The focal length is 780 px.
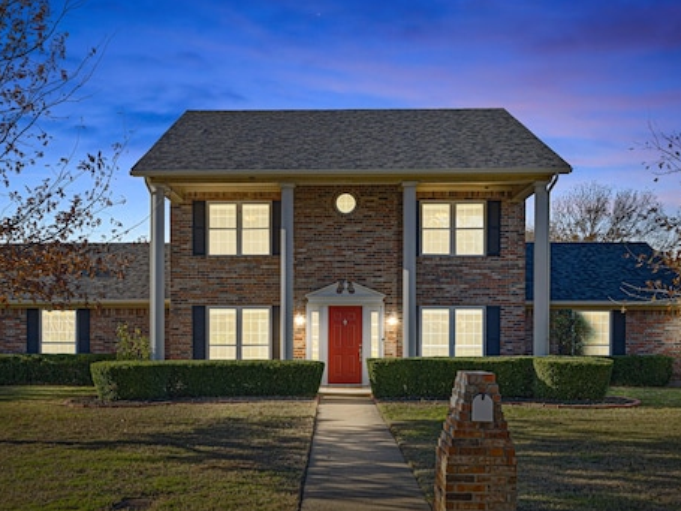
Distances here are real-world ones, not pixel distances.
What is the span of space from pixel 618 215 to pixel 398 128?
29.8 metres

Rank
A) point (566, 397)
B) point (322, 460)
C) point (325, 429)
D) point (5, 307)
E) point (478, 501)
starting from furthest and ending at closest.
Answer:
point (5, 307) > point (566, 397) > point (325, 429) > point (322, 460) > point (478, 501)

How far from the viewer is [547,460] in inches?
431

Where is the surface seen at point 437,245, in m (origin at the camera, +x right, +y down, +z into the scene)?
(2.58, -0.28, 20.74)

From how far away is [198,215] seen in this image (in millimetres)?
20571

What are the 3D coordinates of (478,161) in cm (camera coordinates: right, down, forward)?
(339, -233, 1924)

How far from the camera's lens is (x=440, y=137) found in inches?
833

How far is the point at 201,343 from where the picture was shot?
2049 cm

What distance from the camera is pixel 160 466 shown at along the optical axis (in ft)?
33.4

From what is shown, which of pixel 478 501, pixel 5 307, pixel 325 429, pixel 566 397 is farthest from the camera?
pixel 5 307

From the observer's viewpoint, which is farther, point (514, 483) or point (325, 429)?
point (325, 429)

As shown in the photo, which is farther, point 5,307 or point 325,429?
point 5,307

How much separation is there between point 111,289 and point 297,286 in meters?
6.31

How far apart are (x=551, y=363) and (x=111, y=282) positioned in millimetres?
13333

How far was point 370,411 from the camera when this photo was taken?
1631 cm

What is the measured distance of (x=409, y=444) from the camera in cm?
1203

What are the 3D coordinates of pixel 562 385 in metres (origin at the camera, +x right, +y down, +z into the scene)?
(4.99, 2.93, 17.85)

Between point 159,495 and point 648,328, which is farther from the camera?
point 648,328

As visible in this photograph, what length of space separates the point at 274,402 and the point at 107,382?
382 centimetres

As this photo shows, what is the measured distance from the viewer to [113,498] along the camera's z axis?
846cm

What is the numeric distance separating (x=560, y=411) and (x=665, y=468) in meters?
6.05

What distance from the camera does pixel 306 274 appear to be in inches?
809

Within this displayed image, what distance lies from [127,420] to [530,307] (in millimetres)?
11645
